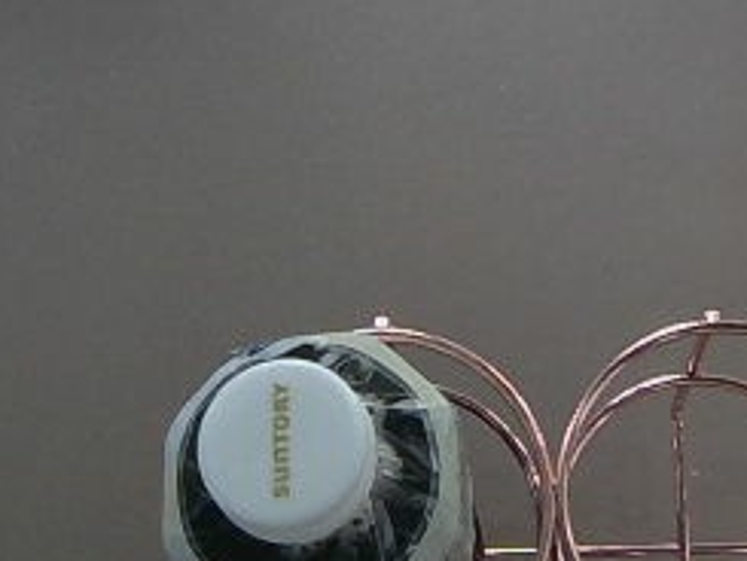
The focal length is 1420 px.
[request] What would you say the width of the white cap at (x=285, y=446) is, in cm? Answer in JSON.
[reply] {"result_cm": 3.8}
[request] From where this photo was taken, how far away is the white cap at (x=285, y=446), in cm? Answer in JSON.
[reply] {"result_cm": 29.2}
